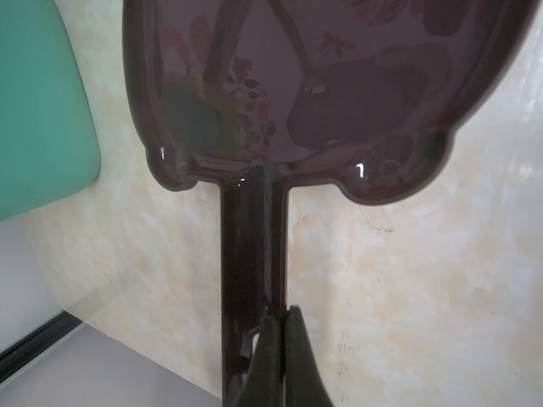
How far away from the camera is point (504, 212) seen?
108 mm

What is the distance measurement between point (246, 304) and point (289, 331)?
0.090 feet

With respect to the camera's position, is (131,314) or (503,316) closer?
(503,316)

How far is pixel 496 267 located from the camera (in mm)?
118

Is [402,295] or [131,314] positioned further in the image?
[131,314]

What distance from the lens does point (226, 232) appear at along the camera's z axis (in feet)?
0.318

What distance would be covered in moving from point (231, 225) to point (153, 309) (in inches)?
10.49

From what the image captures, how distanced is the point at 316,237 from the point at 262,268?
7.3 centimetres

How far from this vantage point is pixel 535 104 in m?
0.090

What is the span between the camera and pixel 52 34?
18.1cm

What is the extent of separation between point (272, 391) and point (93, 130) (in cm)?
25.5

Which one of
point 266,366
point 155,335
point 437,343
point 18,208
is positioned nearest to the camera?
point 266,366

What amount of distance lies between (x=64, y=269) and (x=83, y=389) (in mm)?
186

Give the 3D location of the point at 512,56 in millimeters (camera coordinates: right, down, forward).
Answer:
(100, -57, 89)

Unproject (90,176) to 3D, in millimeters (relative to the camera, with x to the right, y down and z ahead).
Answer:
(-175, -25, 227)

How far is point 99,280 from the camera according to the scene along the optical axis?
13.21 inches

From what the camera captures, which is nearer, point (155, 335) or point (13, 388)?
point (155, 335)

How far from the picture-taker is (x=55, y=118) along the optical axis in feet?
0.618

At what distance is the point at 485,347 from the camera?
135mm

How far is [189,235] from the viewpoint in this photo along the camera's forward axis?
21.8 centimetres

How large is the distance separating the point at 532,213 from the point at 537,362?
3.40 inches

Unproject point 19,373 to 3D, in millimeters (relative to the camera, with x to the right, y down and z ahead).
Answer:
(-425, 268, 412)

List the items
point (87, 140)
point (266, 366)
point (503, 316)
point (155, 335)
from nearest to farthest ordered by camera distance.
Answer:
point (266, 366)
point (503, 316)
point (87, 140)
point (155, 335)
